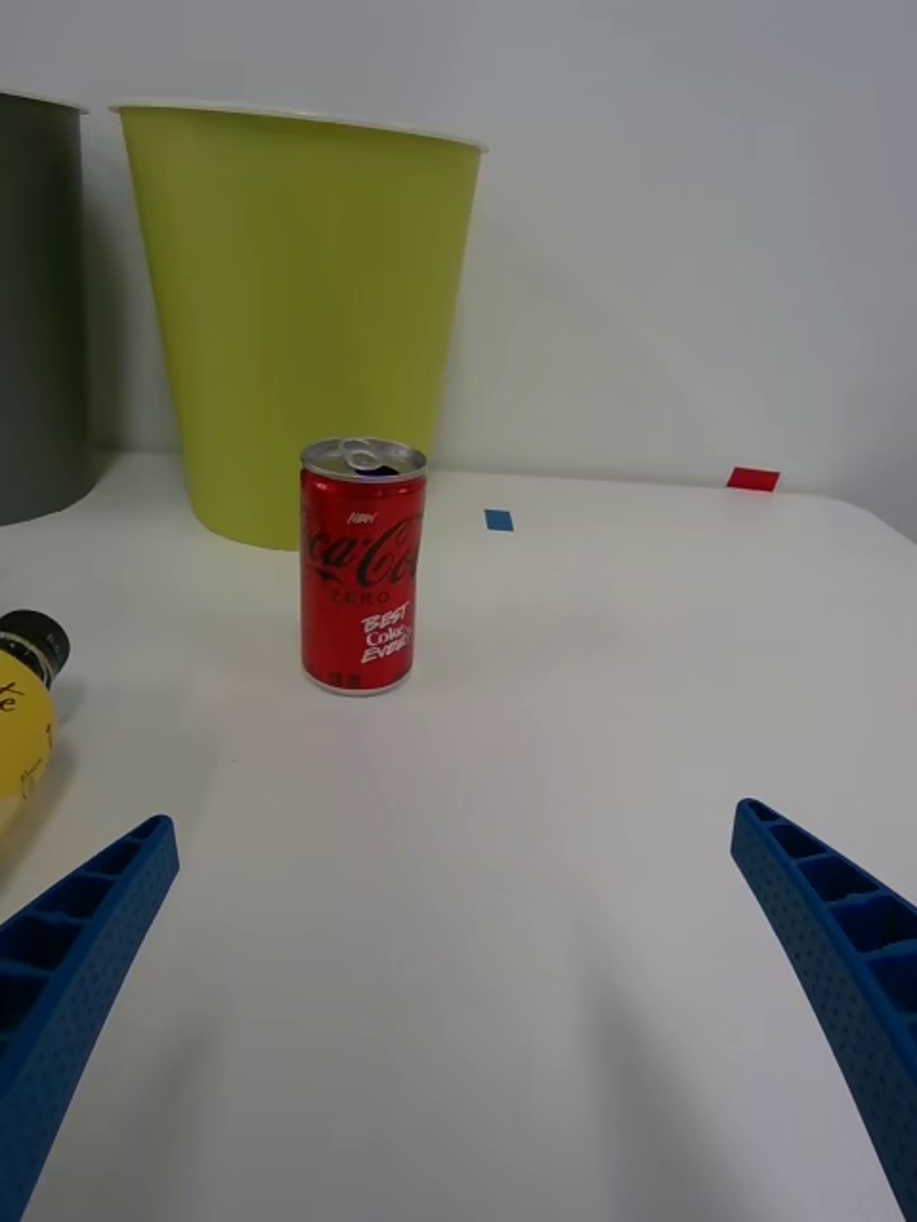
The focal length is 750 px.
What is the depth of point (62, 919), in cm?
11.0
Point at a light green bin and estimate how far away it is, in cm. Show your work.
Position in the image: (308, 327)
Edges: (242, 540), (301, 119)
Apparent span = √((301 − 242)² + (540 − 119)²) = 425 px
Actual span ≈ 22.9 cm
Depth = focal length × actual span ÷ apparent span = 750 × 22.9 ÷ 425 = 40.4 cm
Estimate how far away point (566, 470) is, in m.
0.64
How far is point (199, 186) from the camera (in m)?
0.36
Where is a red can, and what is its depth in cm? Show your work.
Position in the image: (362, 568)
Edges: (362, 440), (362, 694)
Apparent span = 694 − 440 = 254 px
Actual span ≈ 11.2 cm
Depth = focal length × actual span ÷ apparent span = 750 × 11.2 ÷ 254 = 33.1 cm
